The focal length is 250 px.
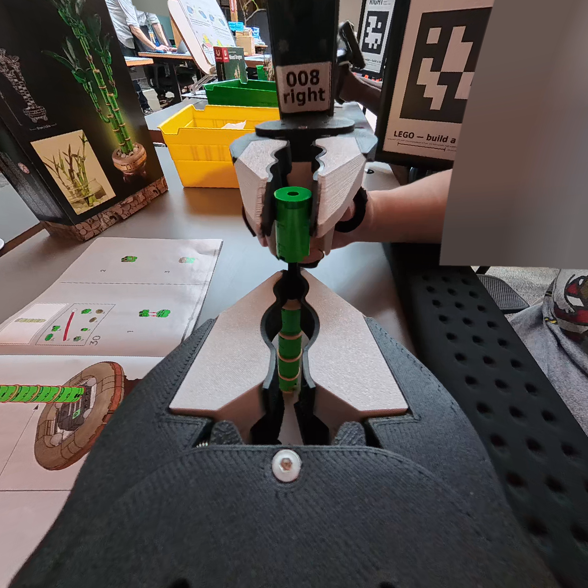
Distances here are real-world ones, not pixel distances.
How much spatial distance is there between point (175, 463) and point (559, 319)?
0.34 m

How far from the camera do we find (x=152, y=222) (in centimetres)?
38.7

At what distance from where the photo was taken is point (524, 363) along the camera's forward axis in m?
0.21

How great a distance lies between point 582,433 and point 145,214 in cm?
54.9

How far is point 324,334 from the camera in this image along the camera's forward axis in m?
0.09

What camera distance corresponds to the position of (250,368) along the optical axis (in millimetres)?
76

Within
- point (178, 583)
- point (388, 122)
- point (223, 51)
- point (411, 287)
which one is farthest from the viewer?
point (223, 51)

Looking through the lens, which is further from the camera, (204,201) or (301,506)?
(204,201)

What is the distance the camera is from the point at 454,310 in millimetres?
251

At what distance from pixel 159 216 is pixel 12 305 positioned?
213 mm

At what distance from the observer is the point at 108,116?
0.34 m

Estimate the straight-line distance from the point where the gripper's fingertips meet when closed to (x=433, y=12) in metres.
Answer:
0.58

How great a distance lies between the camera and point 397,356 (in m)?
0.08

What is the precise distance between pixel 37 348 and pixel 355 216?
0.32m

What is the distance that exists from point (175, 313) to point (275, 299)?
191 mm

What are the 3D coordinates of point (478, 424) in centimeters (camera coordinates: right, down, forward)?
(13.1, 9.2, 17.5)

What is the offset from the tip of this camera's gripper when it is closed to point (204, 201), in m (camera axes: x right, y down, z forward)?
(-0.162, -0.154, 0.293)

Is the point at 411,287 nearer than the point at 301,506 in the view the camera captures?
No

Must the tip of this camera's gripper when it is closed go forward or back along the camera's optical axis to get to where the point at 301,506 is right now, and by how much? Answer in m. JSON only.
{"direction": "back", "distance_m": 0.108}

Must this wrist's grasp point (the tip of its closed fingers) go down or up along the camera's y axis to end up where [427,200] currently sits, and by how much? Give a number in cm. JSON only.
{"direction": "up", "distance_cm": 9.7}

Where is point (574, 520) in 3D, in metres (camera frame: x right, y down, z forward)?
(0.159, 0.128, 0.139)

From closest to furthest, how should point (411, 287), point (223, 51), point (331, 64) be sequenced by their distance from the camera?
1. point (331, 64)
2. point (411, 287)
3. point (223, 51)

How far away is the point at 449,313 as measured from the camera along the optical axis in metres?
0.25

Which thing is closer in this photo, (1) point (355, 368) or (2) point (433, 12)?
(1) point (355, 368)

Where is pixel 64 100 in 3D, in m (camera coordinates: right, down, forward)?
(-0.265, -0.224, 0.285)

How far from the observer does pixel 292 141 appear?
0.17m

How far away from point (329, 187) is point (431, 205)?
24.8cm
